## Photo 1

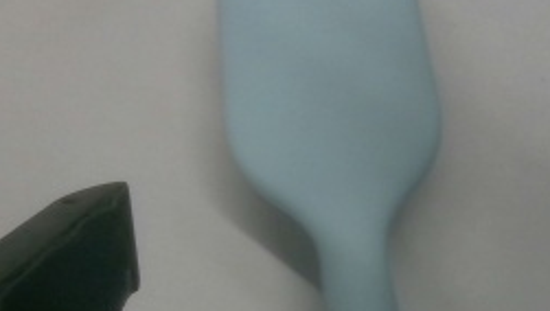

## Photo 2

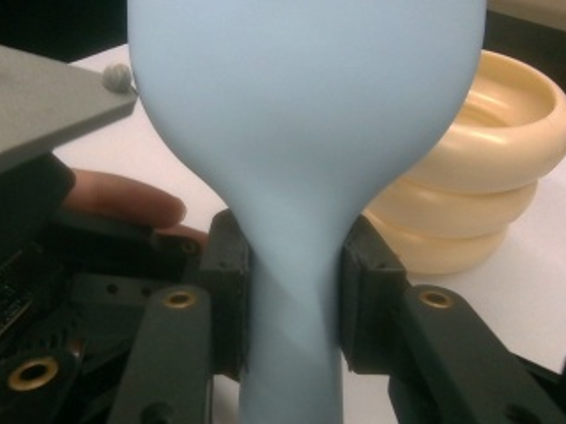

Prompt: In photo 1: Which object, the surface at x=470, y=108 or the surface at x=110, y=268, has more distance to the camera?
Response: The surface at x=470, y=108.

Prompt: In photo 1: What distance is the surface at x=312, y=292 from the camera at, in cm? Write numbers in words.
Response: Seventeen centimetres.

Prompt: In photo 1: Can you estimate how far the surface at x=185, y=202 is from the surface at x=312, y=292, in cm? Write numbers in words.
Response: Six centimetres.

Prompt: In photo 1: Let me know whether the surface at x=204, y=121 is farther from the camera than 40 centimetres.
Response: No.

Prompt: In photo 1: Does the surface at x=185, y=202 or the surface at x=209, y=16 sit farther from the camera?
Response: The surface at x=209, y=16.

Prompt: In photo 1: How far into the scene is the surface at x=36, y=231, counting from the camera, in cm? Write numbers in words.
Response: Seven centimetres.

